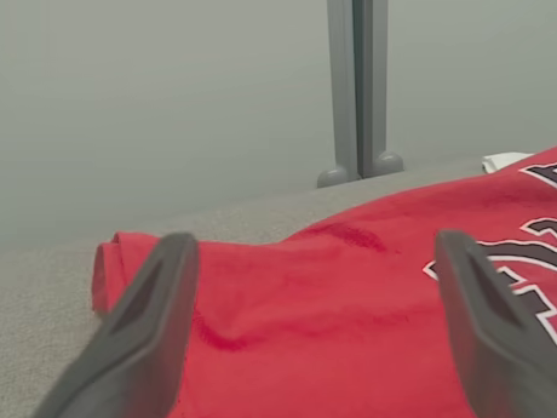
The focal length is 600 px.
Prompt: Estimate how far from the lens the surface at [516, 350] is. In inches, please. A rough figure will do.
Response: Roughly 3 inches from the viewpoint.

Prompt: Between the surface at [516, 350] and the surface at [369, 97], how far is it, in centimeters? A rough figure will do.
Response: Just about 63 centimeters.

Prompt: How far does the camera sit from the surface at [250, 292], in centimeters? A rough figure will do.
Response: 26 centimeters from the camera.

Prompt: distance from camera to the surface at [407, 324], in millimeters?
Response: Roughly 239 millimeters.

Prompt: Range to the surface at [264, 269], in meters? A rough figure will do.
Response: The camera is 0.27 meters from the surface at [264, 269].

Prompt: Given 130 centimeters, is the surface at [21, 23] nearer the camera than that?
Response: yes

